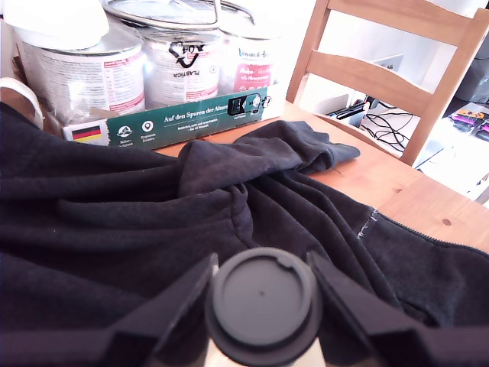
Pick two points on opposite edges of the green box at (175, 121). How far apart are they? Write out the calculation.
True size ≈ 4.8 cm
Edges: (172, 106), (179, 142)
Apparent size = √((179 − 172)² + (142 − 106)²) = 37 px
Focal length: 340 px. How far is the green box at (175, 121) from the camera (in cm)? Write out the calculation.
Depth = focal length × true size ÷ apparent size = 340 × 4.8 ÷ 37 = 44.1 cm
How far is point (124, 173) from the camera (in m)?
0.32
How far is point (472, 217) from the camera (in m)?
0.41
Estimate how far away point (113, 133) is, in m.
0.38
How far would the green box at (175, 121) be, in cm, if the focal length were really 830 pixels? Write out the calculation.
Depth = focal length × true size ÷ apparent size = 830 × 4.8 ÷ 37 = 107.7 cm
